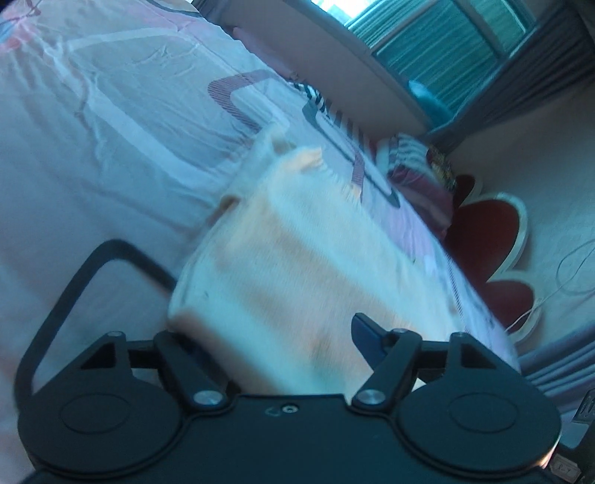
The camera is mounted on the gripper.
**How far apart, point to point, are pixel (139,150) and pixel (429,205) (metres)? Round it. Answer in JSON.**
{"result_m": 1.5}

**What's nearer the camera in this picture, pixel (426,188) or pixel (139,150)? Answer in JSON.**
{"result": "pixel (139,150)"}

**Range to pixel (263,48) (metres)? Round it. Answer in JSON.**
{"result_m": 1.4}

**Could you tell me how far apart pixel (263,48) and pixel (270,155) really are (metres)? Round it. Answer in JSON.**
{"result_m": 1.6}

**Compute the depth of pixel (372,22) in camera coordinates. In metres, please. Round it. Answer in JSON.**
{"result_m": 2.0}

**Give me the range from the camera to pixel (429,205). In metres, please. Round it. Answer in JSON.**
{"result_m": 1.4}

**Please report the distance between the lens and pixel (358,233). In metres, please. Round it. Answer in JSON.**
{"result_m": 0.3}

